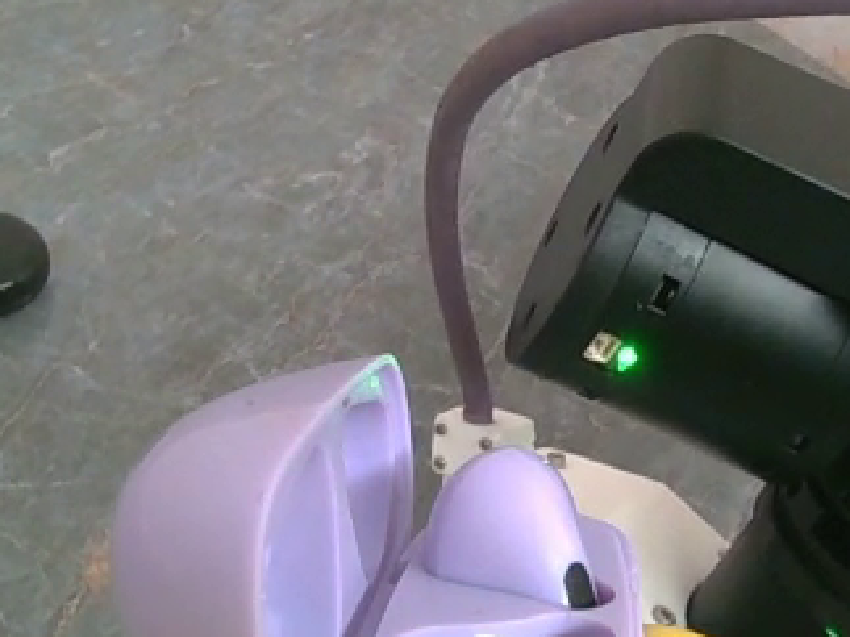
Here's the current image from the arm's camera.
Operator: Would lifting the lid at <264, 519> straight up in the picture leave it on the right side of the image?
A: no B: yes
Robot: A: no
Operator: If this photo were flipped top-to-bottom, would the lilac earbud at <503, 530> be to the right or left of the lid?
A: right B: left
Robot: A: right
